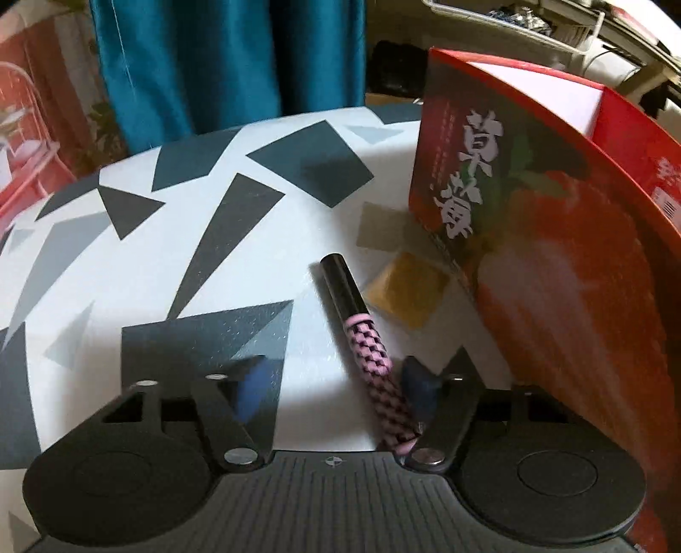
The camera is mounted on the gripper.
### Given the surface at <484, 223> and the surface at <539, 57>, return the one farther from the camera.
the surface at <539, 57>

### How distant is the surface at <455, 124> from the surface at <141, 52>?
32.1 cm

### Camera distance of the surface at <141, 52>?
21.8 cm

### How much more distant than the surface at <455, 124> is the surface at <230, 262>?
5.9 cm

